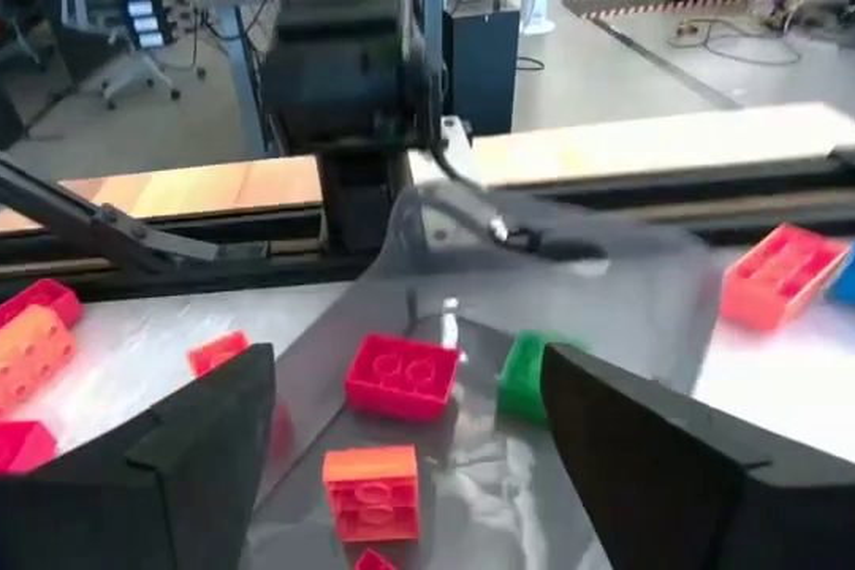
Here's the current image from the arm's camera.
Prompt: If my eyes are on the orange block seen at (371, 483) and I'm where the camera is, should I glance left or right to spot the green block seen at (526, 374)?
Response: Right.

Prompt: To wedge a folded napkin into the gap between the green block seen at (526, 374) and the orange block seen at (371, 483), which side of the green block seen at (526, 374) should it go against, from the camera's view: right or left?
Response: Left.

